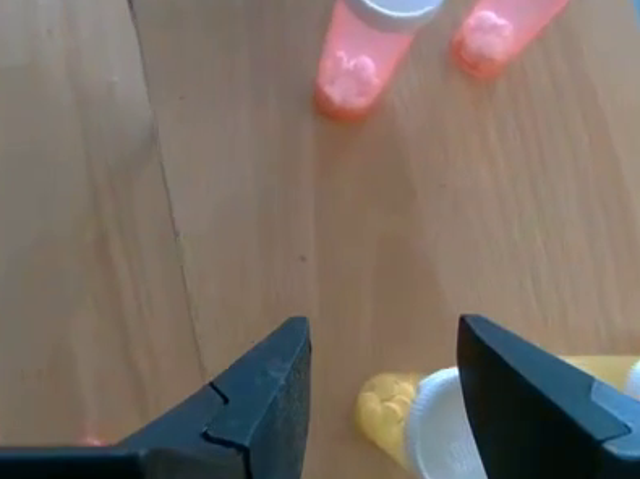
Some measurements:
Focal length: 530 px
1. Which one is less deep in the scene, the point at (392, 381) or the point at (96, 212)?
The point at (392, 381)
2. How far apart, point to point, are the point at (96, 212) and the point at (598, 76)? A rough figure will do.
26 cm
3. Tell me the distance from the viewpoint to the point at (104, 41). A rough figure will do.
32 cm
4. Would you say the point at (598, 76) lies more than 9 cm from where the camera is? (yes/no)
Yes
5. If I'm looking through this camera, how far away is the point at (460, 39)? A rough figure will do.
18 cm
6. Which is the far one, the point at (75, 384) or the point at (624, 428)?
The point at (75, 384)
